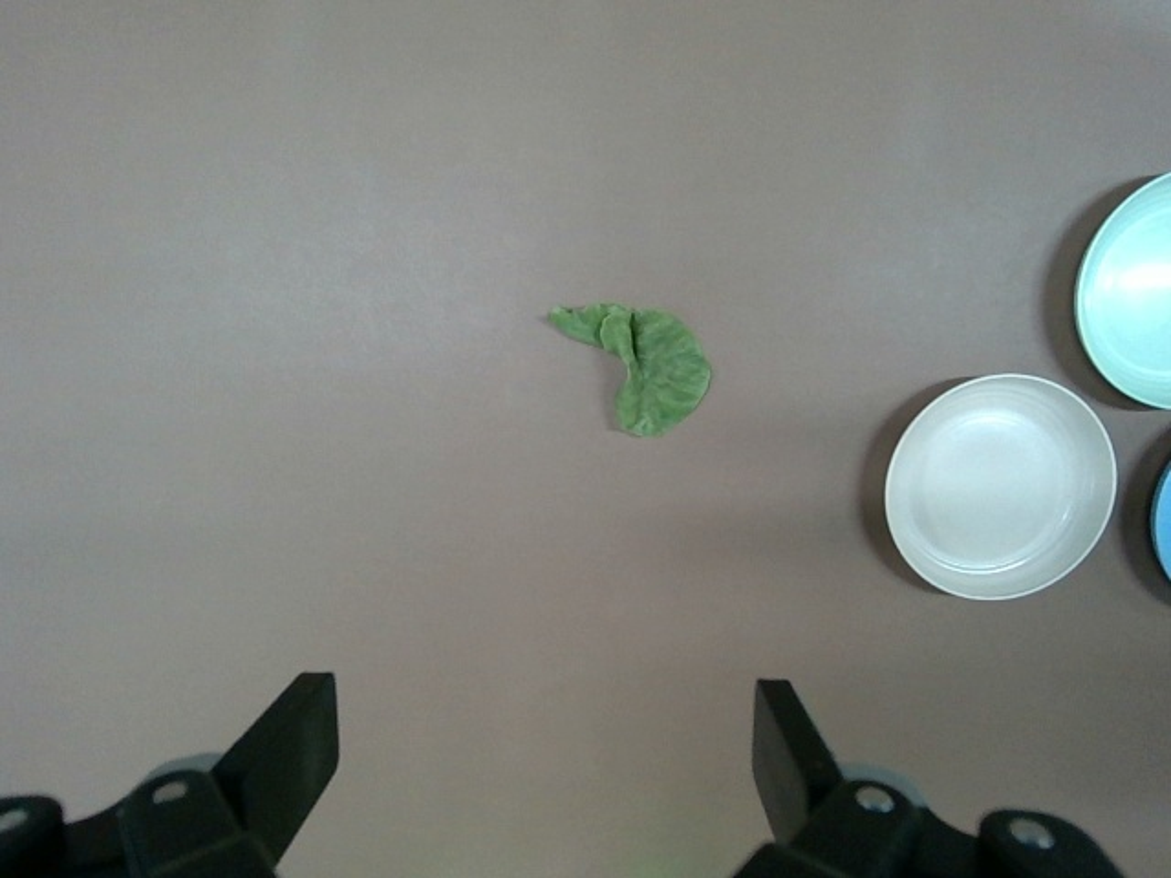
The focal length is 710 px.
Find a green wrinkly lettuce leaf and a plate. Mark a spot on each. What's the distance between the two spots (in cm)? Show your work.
Green wrinkly lettuce leaf: at (668, 370), depth ≈ 61.0 cm
Plate: at (1001, 476), depth ≈ 61.5 cm
Gap across the image ≈ 30.6 cm
Depth gap = 61.5 − 61.0 = 0.5 cm
Straight-line distance = √(gap across the image² + depth gap²) = √(30.6² + 0.5²) = 30.6 cm
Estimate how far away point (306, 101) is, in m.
0.585
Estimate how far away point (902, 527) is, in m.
0.614
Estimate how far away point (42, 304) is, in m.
0.612
